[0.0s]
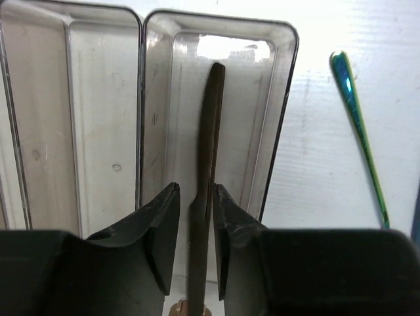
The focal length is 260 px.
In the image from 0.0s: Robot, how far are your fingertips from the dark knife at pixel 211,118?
2.6 inches.

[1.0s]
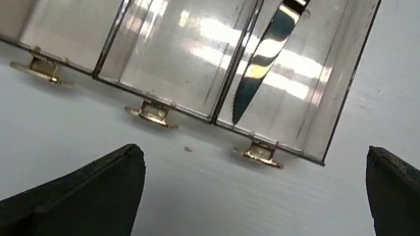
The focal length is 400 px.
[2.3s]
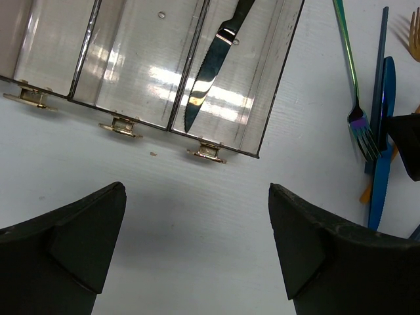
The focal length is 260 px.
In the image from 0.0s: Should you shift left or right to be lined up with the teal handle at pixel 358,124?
Right.

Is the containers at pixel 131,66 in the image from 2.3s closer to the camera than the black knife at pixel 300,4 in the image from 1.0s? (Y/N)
Y.

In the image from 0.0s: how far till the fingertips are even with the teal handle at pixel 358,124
2.3 inches.

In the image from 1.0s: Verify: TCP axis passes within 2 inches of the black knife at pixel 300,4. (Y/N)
N.

